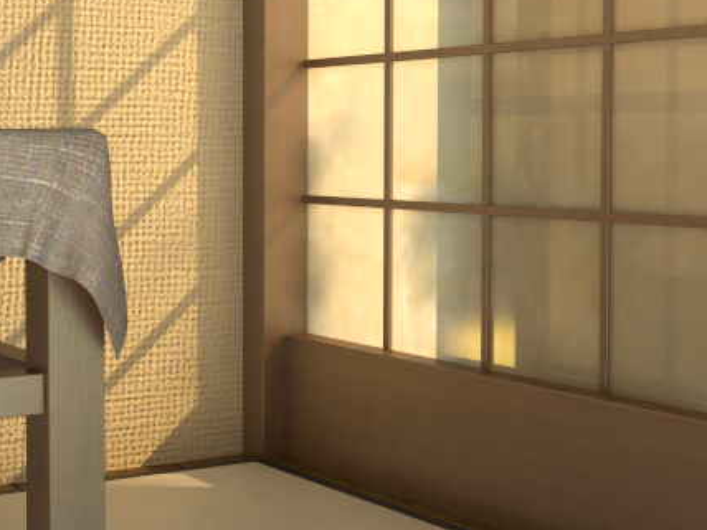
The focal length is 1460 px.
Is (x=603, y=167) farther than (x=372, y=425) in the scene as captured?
No

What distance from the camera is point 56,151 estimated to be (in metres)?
1.79

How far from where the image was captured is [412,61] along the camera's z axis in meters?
2.44

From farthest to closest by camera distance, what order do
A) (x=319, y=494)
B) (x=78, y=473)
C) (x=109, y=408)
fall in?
(x=109, y=408), (x=319, y=494), (x=78, y=473)

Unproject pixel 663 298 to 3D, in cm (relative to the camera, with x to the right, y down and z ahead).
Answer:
(42, 4, 202)

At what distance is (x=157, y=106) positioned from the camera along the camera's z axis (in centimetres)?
261

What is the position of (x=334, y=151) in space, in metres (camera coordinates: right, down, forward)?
(-0.03, -0.21, 2.64)

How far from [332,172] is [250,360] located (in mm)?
387

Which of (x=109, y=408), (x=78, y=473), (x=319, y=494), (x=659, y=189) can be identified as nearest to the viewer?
(x=78, y=473)

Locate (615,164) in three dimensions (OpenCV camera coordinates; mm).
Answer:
(364, -142, 2083)

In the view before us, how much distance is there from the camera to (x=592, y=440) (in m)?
2.08

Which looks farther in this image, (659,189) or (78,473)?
(659,189)

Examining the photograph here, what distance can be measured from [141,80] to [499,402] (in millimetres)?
875

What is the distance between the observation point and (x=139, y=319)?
8.59ft

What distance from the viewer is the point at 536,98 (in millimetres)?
2205

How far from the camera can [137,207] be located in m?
2.60

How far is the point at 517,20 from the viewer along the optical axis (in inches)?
87.8

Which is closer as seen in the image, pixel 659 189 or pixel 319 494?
pixel 659 189

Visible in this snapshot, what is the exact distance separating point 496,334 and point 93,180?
76cm

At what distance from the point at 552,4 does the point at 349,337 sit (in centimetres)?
75

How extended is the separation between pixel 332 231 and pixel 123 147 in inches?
16.0

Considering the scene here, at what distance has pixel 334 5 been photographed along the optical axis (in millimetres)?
2617

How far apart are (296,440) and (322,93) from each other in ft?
2.08
